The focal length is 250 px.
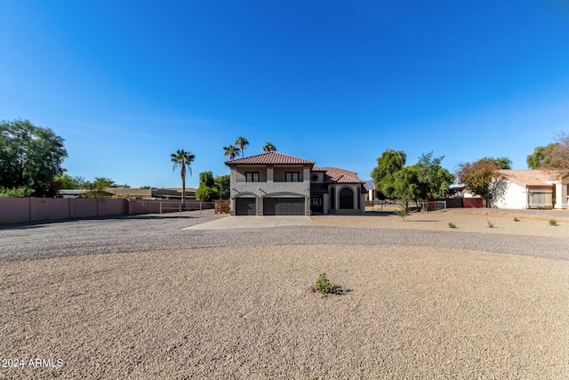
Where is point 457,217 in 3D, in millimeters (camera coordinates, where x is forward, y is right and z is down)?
(24750, 17104, 2726)

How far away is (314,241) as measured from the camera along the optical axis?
10695 millimetres

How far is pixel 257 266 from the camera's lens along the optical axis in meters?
6.79

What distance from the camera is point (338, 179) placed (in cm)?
3123

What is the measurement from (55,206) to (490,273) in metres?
31.7

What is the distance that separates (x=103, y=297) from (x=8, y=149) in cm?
3042

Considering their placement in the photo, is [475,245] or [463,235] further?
[463,235]

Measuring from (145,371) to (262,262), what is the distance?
4617mm

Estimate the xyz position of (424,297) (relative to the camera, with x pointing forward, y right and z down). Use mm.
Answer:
(4703, 2632, 2022)

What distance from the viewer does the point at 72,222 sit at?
19922mm

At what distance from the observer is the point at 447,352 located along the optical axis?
305 cm

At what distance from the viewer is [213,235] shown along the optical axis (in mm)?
12773

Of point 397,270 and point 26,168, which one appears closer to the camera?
point 397,270

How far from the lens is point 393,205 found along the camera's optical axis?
180 feet

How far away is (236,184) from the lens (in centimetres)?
2777

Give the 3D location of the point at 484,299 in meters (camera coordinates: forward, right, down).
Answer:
(4.63, 3.70, 2.02)

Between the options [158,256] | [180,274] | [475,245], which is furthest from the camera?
[475,245]

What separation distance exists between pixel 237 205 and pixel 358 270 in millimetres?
22536

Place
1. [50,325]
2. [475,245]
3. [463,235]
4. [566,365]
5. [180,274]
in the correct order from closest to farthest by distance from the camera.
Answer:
[566,365]
[50,325]
[180,274]
[475,245]
[463,235]

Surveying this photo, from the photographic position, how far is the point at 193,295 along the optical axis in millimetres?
4816

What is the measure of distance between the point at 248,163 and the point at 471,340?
25580 millimetres

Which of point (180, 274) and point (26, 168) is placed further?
point (26, 168)

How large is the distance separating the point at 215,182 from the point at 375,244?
1627 inches
